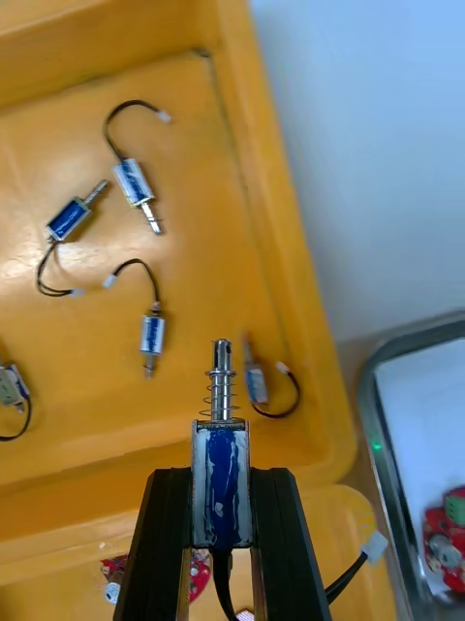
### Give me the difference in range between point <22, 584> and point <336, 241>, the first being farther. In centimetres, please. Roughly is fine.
The depth of point <22, 584> minus the depth of point <336, 241> comes out to 5 cm.

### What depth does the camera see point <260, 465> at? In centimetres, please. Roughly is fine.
Along the camera's viewing axis, point <260, 465> is 25 cm out.

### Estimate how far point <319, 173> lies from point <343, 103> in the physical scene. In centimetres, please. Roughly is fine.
A string stretched from point <343, 103> to point <319, 173> would measure 5 cm.

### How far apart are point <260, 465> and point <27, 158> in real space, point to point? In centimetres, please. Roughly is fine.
The segment joining point <260, 465> and point <27, 158> has a length of 26 cm.

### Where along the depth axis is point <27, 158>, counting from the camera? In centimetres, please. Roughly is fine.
In this image, the depth of point <27, 158> is roughly 27 cm.

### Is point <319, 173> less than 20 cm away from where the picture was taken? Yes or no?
no

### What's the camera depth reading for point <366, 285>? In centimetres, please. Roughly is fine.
Relative to the camera, point <366, 285> sits at a depth of 28 cm.

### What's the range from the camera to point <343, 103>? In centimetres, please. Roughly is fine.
Point <343, 103> appears at a camera distance of 26 cm.

